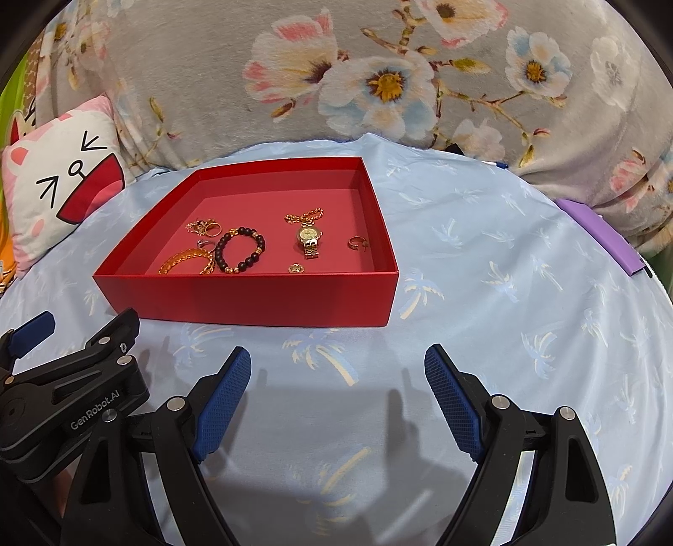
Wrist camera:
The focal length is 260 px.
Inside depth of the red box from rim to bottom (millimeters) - 47 mm
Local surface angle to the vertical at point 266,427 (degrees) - 90°
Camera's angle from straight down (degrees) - 50°
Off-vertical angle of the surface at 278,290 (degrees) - 2°
